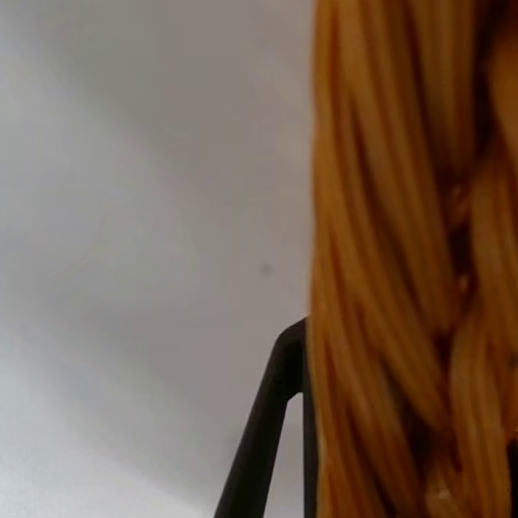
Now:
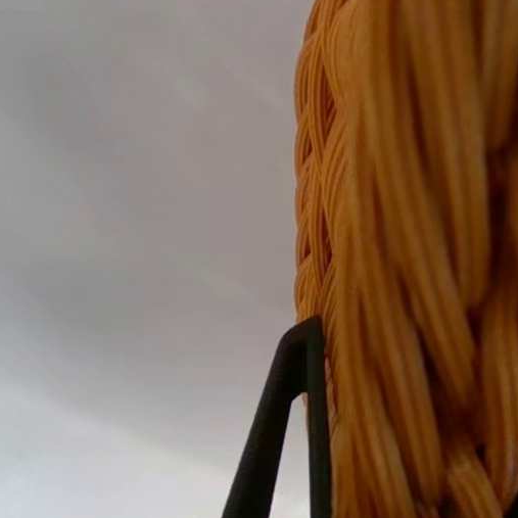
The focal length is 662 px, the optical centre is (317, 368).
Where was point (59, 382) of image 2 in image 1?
[27, 508]
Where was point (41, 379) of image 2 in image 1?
[4, 502]
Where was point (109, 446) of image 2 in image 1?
out of view
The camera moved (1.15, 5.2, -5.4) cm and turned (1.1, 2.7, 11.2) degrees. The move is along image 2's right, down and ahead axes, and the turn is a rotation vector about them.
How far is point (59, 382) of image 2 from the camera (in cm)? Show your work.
Same point in image 1: (27, 508)
Lens distortion: small
With the camera's turn undone = (27, 508) rotated by (-1.1, -2.7, -11.2) degrees = (23, 583)
Disparity in y = 583 - 382 = 201 px
Pixels from centre = 583 - 368 = 215 px
Depth = (focal length * move down - pixels from centre * move ahead) / disparity = (662 * 5.2 - 215 * (-5.4)) / 201 = (3442.4 - (-1161)) / 201 = 4603.4 / 201 = 22.9 cm
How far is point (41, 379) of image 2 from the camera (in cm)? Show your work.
Same point in image 1: (4, 502)
Lens distortion: small
With the camera's turn undone = (4, 502) rotated by (-1.1, -2.7, -11.2) degrees = (-2, 582)
Disparity in y = 582 - 379 = 203 px
Pixels from centre = 582 - 368 = 214 px
Depth = (focal length * move down - pixels from centre * move ahead) / disparity = (662 * 5.2 - 214 * (-5.4)) / 203 = (3442.4 - (-1155.6)) / 203 = 4598 / 203 = 22.7 cm
